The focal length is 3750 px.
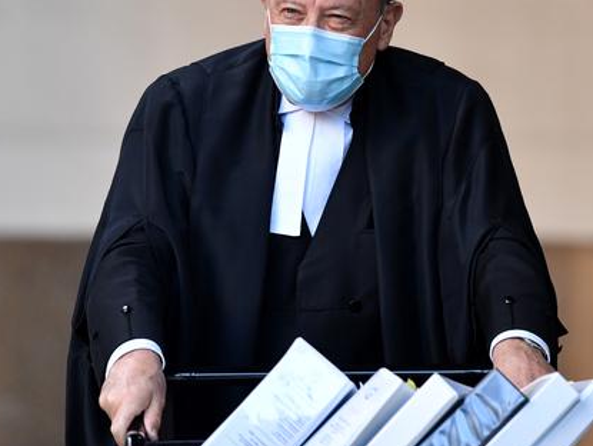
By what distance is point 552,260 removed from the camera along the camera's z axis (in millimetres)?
18753

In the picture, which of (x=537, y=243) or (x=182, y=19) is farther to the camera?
(x=182, y=19)

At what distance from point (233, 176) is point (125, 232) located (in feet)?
0.92

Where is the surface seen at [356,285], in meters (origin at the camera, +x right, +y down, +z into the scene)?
(0.11, 0.12, 7.15)

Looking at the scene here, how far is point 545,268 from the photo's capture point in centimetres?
692

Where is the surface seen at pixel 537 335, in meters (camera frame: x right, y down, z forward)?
(0.42, 0.20, 6.54)

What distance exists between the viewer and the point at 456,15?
801 inches

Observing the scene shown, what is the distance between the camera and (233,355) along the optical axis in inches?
279

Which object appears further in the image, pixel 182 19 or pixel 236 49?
pixel 182 19

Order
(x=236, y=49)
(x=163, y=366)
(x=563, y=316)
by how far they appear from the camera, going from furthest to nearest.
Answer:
(x=563, y=316), (x=236, y=49), (x=163, y=366)

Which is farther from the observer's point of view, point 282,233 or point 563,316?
point 563,316

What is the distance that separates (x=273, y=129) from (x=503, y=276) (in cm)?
72

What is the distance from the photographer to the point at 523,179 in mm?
20272

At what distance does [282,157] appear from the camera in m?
7.22

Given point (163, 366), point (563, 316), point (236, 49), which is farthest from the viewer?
point (563, 316)

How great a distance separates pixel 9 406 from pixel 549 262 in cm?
280

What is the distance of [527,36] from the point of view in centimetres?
2031

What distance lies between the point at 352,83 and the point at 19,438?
11113mm

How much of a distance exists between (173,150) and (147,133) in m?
0.06

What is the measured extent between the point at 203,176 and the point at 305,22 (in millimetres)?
567

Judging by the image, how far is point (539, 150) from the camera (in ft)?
66.6

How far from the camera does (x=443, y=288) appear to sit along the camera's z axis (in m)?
7.02

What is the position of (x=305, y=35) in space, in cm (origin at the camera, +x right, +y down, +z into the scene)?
(2, -33, 665)
